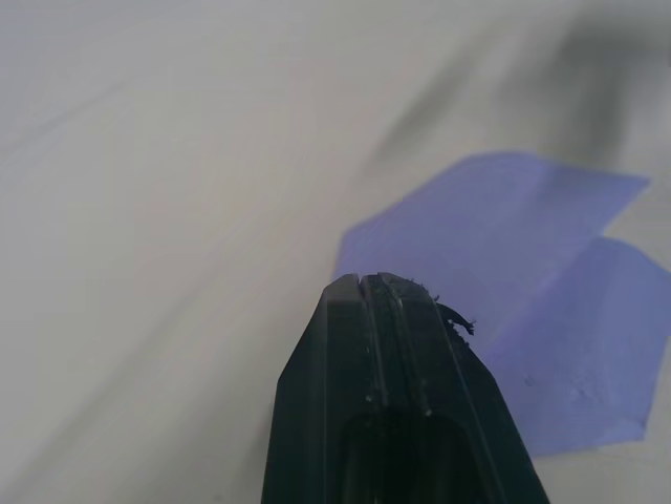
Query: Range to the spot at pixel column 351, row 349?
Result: 6.3 centimeters.
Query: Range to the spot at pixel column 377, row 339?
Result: 6.4 centimeters.
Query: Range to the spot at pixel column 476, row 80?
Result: 22.5 centimeters.
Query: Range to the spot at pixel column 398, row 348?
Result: 6.3 centimeters.
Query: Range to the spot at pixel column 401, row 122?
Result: 20.6 centimeters.
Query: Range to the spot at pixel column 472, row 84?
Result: 22.3 centimeters.
